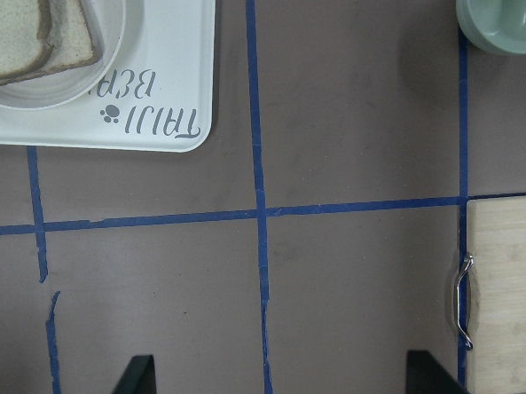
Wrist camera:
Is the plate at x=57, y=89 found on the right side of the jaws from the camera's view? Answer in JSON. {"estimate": false}
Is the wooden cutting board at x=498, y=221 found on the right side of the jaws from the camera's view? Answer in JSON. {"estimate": true}
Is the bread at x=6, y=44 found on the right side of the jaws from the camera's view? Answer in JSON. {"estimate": false}
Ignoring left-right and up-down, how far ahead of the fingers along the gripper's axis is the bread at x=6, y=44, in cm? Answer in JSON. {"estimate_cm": 27.4}
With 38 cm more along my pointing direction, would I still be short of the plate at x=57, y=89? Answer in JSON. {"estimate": false}
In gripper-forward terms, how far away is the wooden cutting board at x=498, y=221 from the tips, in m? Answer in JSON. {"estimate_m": 0.313}
